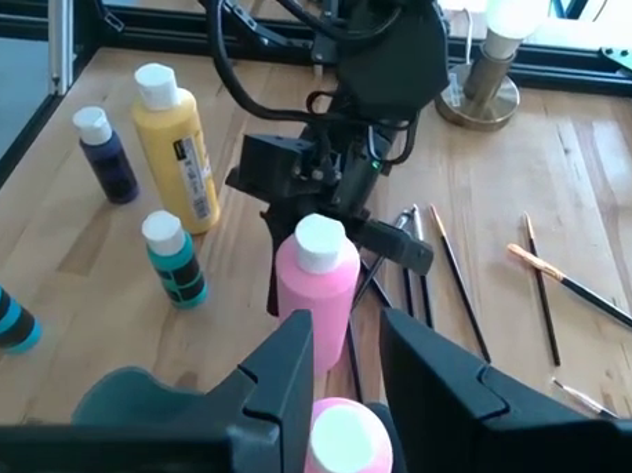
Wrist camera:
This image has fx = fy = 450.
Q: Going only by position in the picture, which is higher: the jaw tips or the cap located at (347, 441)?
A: the jaw tips
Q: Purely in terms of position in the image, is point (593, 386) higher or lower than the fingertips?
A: lower
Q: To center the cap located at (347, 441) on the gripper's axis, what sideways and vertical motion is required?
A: 0.4 centimeters to the right and 7.9 centimeters down
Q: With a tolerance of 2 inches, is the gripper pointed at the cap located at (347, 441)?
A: no
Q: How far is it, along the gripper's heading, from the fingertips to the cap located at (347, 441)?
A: 4.3 centimeters
